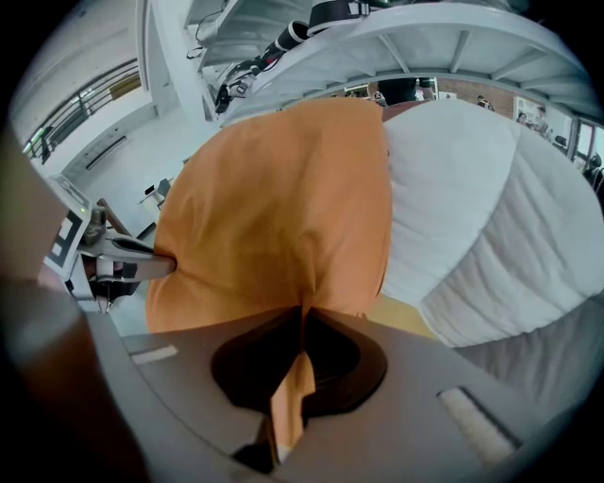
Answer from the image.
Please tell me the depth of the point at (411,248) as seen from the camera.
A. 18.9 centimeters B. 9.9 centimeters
A
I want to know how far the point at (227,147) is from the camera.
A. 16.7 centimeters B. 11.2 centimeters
A
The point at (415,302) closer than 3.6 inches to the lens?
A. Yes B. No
B
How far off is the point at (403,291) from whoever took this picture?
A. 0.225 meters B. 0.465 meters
A
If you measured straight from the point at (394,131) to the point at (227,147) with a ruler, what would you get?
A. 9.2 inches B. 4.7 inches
A
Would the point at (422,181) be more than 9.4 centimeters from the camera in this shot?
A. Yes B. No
A
